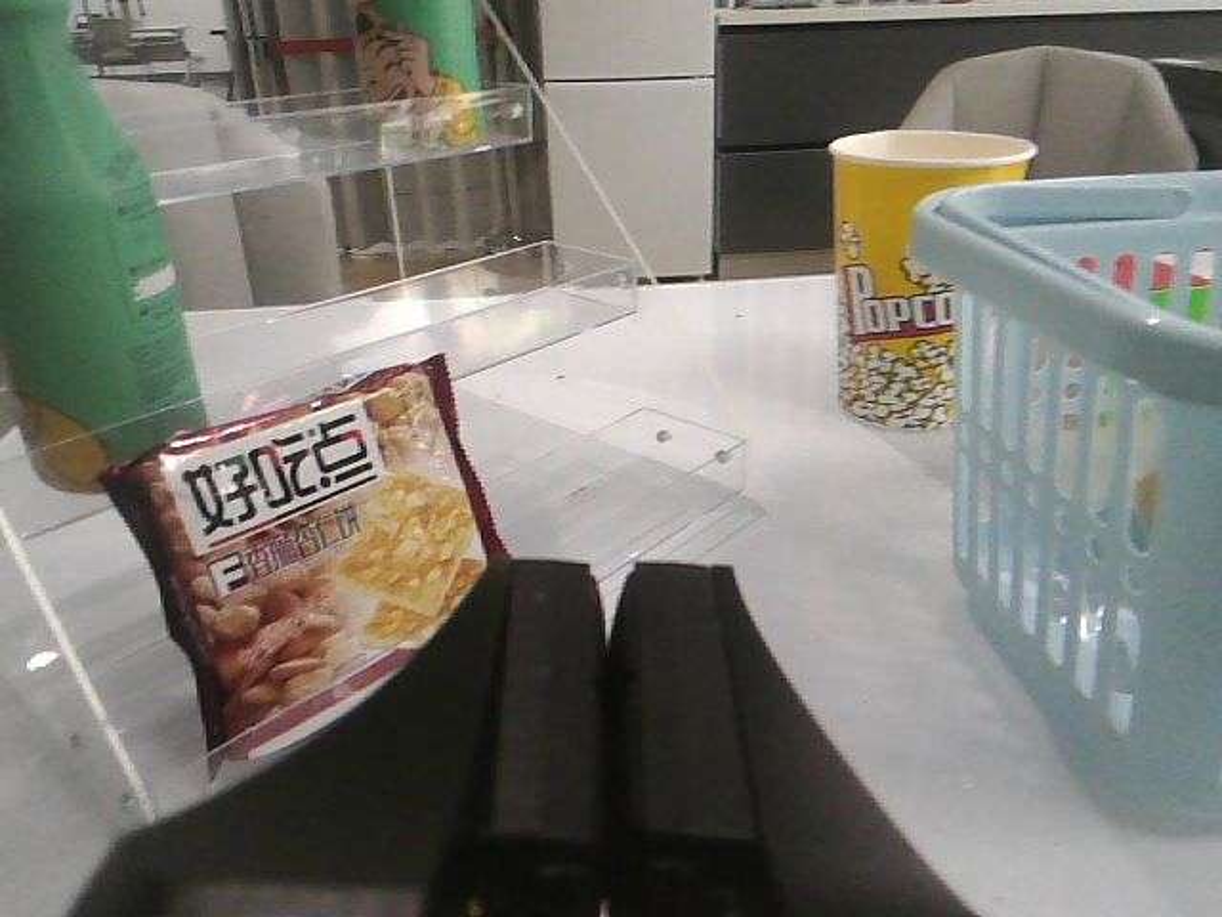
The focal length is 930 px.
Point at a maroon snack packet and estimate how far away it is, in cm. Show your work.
Location: (316, 533)
Edge pixels: (164, 615), (482, 490)
Apparent span = √((482 − 164)² + (615 − 490)²) = 342 px
True span ≈ 13.4 cm
Distance from the camera = focal length × true span ÷ apparent span = 930 × 13.4 ÷ 342 = 36.4 cm
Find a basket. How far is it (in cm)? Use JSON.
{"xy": [1089, 440], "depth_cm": 30.3}
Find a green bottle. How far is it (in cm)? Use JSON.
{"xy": [90, 300], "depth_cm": 32.8}
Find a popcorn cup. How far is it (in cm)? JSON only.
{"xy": [898, 310], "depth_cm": 58.2}
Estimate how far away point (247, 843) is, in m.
0.062
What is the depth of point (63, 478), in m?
0.346
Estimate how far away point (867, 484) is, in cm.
55.2
